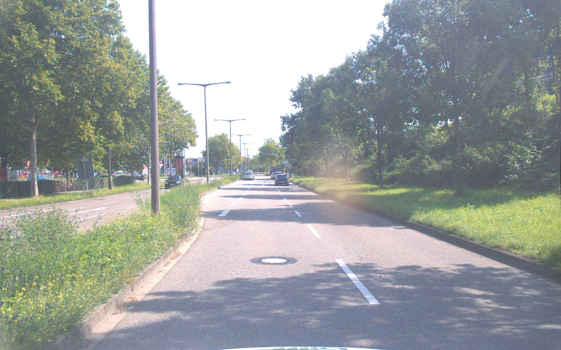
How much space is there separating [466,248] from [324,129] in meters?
37.9

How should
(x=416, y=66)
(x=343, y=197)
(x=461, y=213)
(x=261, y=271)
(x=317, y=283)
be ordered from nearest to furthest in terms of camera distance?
(x=317, y=283), (x=261, y=271), (x=461, y=213), (x=416, y=66), (x=343, y=197)

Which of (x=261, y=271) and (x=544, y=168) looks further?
(x=544, y=168)

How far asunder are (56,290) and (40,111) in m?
29.1

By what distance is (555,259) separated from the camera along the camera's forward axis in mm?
7461

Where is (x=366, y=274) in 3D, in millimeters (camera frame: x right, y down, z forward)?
(1288, 1529, 7425)

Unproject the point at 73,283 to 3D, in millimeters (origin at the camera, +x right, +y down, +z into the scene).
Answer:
(-2011, 1008, 4485)

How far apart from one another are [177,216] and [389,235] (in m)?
5.17

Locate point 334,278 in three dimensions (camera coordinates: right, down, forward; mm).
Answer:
(743, 1505, 7011)

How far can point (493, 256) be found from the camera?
355 inches

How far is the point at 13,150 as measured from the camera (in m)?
41.9

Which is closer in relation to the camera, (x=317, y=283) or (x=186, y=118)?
(x=317, y=283)

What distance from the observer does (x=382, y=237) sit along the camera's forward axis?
38.1 ft

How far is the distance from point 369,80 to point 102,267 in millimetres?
29479

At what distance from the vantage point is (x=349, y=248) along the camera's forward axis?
32.1 feet

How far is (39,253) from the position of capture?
476 cm

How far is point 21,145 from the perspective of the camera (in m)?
42.3

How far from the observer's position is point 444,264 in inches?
320

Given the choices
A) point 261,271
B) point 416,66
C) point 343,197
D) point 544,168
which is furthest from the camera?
point 343,197

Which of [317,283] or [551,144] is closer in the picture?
[317,283]

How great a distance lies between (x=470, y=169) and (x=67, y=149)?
34.8m

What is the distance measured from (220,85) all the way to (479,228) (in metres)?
39.5

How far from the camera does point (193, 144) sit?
241ft
